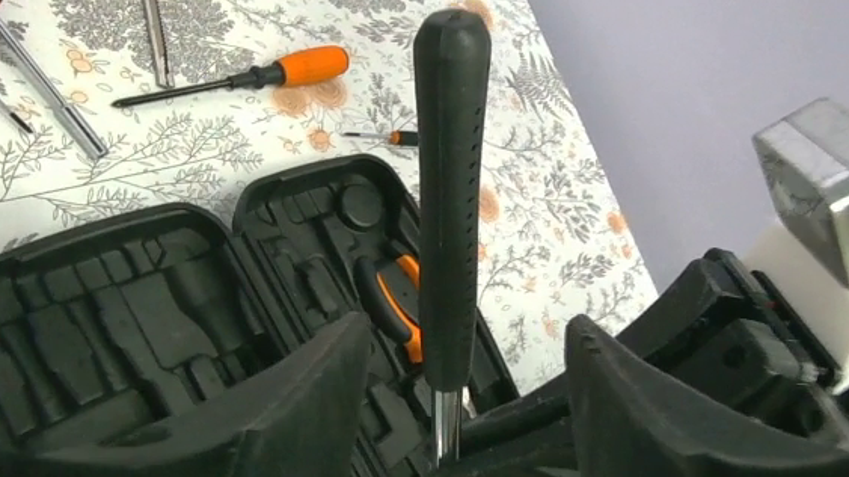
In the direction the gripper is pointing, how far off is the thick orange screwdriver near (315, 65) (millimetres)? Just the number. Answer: 333
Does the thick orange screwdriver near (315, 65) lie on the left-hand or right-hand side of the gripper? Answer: left
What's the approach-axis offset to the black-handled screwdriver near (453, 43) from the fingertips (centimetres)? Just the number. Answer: 3.0
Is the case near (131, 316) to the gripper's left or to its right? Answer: left
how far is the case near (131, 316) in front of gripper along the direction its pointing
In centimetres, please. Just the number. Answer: 9.5
